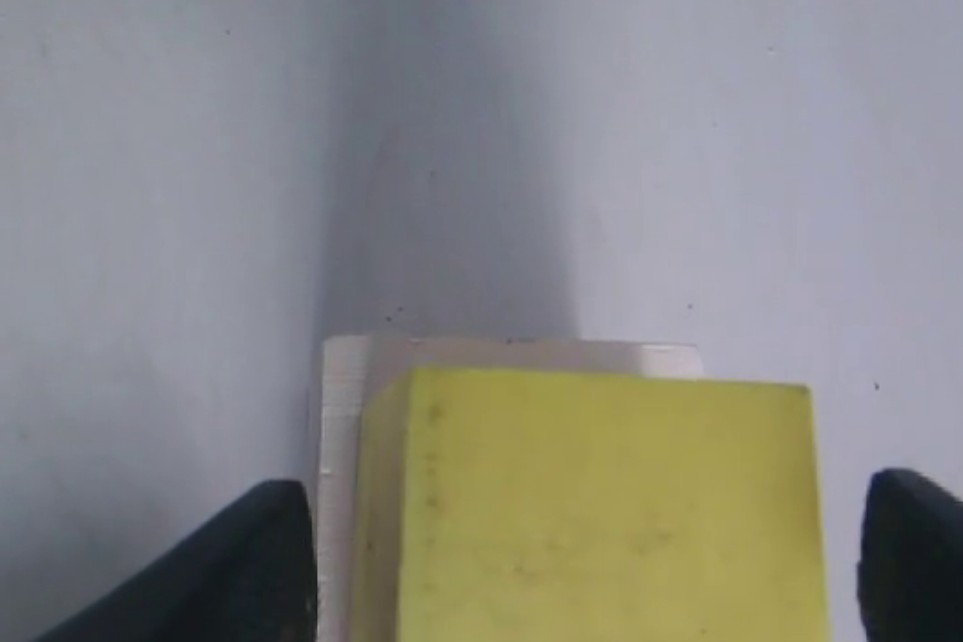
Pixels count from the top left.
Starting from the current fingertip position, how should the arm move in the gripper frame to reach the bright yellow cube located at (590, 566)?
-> Right 0.0 cm, then down 0.2 cm, then back 0.2 cm.
